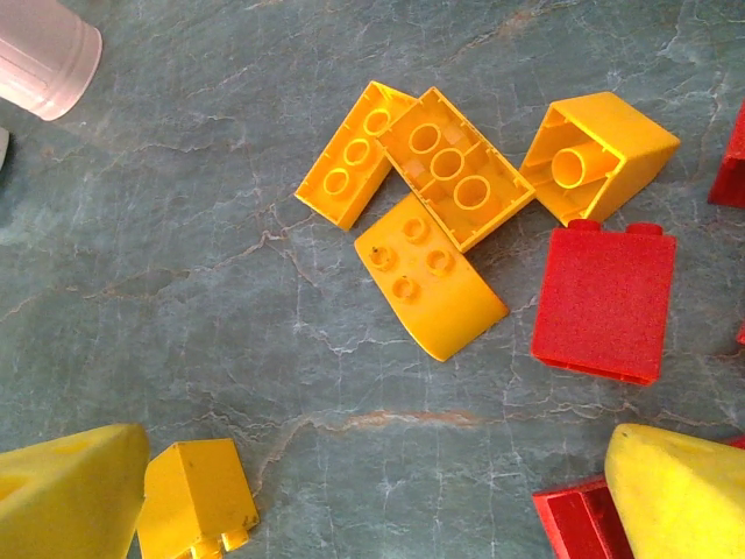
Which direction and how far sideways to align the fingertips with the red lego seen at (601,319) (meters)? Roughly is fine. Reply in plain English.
Laterally, the red lego seen at (601,319) lies away from the gripper tips by 0.06 meters right.
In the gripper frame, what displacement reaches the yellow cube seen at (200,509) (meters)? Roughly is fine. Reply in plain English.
In the end effector's own frame, reaching the yellow cube seen at (200,509) takes a move of 0.07 meters left, 0.08 meters down and 0.05 meters forward.
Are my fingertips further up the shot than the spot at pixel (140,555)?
Yes.
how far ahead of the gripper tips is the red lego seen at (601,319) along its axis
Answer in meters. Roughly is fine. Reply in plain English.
Moving straight along its axis, the tool tip reaches the level of the red lego seen at (601,319) after 0.04 meters.
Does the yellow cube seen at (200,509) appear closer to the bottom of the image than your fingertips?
Yes.
